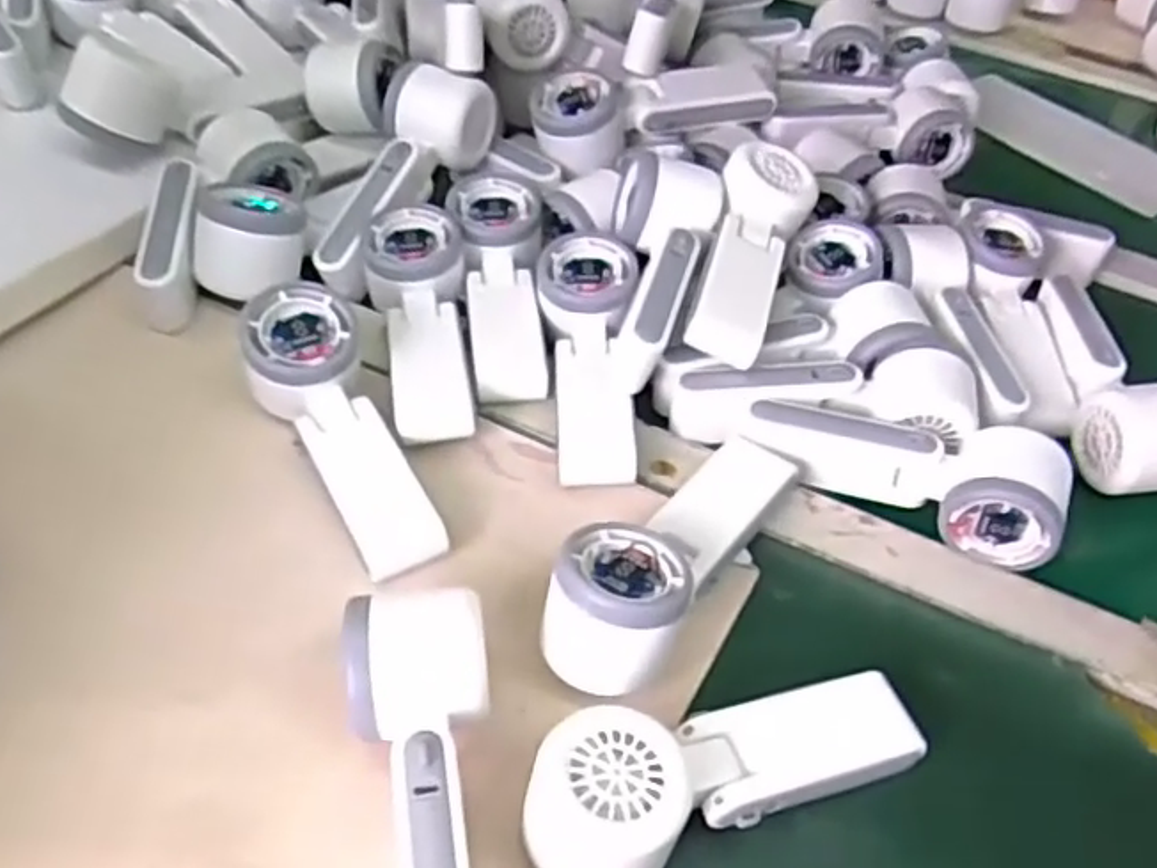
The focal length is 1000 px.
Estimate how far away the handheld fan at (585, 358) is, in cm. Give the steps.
Edges: (585, 231), (585, 487)
Actual size ≈ 14.0 cm
Size in the image = 487 - 231 = 256 px
Distance = focal length * actual size / size in the image = 1000 * 14.0 / 256 = 54.7 cm
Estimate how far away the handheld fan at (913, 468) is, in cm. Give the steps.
Edges: (754, 406), (1065, 529)
Actual size ≈ 17.5 cm
Size in the image = sqrt((1065 - 754)^2 + (529 - 406)^2) = 334 px
Distance = focal length * actual size / size in the image = 1000 * 17.5 / 334 = 52.4 cm
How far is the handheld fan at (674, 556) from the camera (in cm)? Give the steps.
Edges: (739, 437), (560, 680)
Actual size ≈ 13.8 cm
Size in the image = sqrt((739 - 560)^2 + (680 - 437)^2) = 302 px
Distance = focal length * actual size / size in the image = 1000 * 13.8 / 302 = 45.7 cm
